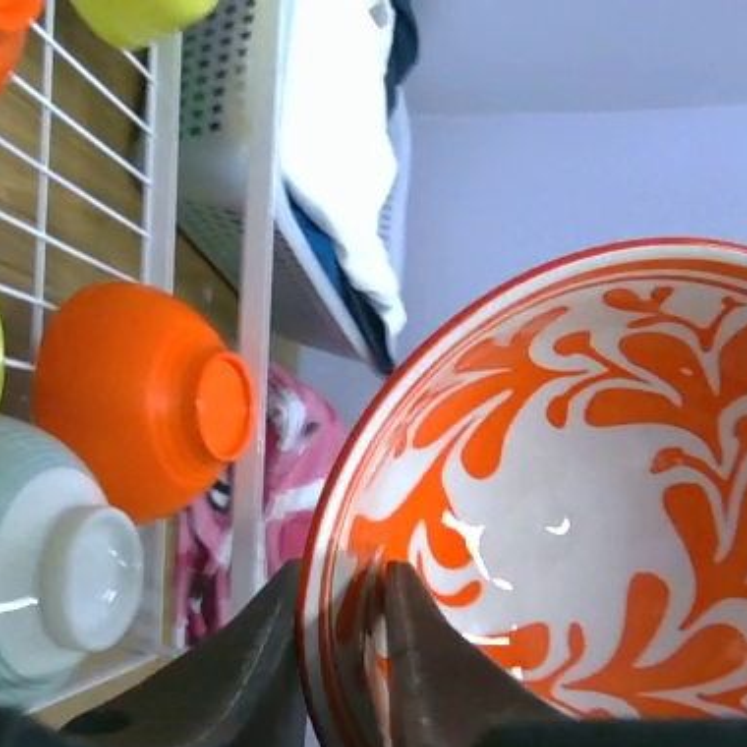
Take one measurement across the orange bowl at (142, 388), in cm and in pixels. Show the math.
Actual span ~ 9.5 cm
Edge pixels: (61, 307), (218, 476)
Apparent span = sqrt((218 - 61)**2 + (476 - 307)**2) = 231 px
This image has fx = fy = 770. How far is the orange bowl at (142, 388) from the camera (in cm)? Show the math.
Depth = focal length * actual span / apparent span = 770 * 9.5 / 231 = 31.7 cm
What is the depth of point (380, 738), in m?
0.126
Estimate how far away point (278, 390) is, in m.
0.557
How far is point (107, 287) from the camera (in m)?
0.326
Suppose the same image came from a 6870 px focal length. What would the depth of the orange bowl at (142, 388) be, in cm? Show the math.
Depth = focal length * actual span / apparent span = 6870 * 9.5 / 231 = 282.5 cm
